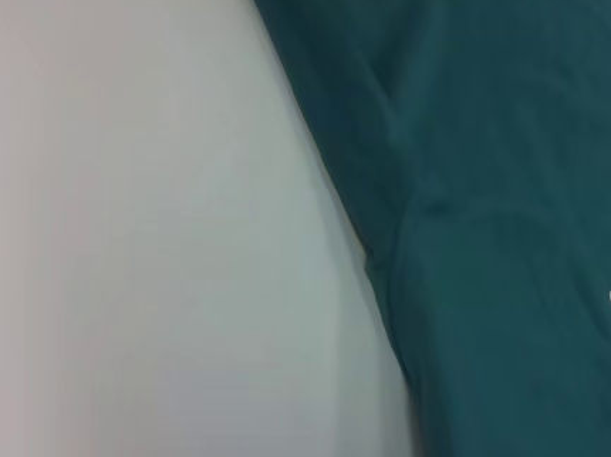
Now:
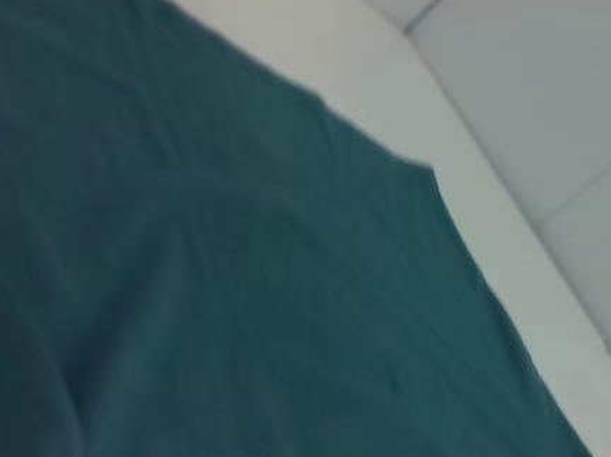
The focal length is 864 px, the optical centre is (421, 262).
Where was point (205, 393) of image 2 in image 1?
[477, 98]
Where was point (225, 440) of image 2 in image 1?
[496, 135]
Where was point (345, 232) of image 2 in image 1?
out of view
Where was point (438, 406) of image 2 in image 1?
out of view
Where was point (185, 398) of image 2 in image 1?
[462, 99]
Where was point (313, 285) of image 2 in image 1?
[560, 22]
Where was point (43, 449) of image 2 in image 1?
[366, 120]
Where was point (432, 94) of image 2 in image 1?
out of view
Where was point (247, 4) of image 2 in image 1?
out of view
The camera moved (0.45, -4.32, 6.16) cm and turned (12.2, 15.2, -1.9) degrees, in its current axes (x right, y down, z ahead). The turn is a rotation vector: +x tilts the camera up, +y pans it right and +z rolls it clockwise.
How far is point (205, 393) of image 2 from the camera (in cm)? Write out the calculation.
Same point in image 1: (477, 98)
Lens distortion: small
Corrected for the turn = (477, 98) rotated by (-12.2, -15.2, 1.9) degrees = (248, 282)
Disparity in y = 282 - 393 = -111 px
Pixels from centre = 282 - 262 = 20 px
Depth = (focal length · move down - pixels from centre · move ahead) / disparity = (864 · (-4.32) - 20 · 6.16) / (-111) = (-3732.48 - 123.2) / (-111) = -3855.68 / (-111) = 34.7 cm
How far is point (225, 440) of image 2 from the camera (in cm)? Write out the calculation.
Same point in image 1: (496, 135)
Lens distortion: small
Corrected for the turn = (496, 135) rotated by (-12.2, -15.2, 1.9) degrees = (266, 319)
Disparity in y = 319 - 440 = -121 px
Pixels from centre = 319 - 262 = 57 px
Depth = (focal length · move down - pixels from centre · move ahead) / disparity = (864 · (-4.32) - 57 · 6.16) / (-121) = (-3732.48 - 351.12) / (-121) = -4083.6 / (-121) = 33.7 cm
